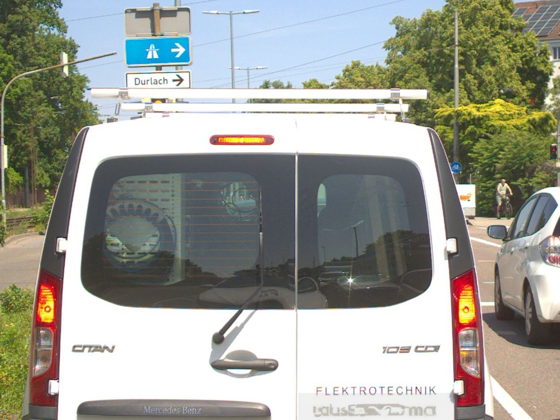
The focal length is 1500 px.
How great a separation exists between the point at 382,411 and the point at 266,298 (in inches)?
23.0

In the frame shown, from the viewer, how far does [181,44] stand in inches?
1068

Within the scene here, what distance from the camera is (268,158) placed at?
5.76 m

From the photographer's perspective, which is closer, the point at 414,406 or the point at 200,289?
the point at 414,406

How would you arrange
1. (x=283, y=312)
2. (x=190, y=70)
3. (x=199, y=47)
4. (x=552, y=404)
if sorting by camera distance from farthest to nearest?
1. (x=190, y=70)
2. (x=199, y=47)
3. (x=552, y=404)
4. (x=283, y=312)

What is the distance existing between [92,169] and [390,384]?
130 cm

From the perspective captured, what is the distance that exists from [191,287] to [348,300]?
2.08ft

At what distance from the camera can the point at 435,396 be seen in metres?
5.28

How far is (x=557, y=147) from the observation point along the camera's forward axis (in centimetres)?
6976

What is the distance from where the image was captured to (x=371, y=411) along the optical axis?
5.28 meters

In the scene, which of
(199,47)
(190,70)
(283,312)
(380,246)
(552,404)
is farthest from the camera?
(190,70)

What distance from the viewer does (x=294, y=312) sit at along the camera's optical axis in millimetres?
5249

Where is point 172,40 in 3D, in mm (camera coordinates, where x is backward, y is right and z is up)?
(-27131, -1938, 3044)

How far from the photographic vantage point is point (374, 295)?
5550 mm

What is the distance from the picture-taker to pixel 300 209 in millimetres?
5156

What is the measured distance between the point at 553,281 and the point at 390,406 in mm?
8700

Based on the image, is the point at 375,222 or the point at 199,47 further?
the point at 199,47

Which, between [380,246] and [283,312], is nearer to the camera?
[283,312]

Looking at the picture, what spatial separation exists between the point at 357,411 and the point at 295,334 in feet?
1.13

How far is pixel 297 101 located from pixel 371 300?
768 millimetres

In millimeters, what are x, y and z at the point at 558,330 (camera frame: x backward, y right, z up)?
(-13922, 2596, -1122)

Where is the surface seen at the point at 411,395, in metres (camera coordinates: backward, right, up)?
(-5.27, 0.47, -0.65)

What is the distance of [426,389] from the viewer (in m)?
5.29
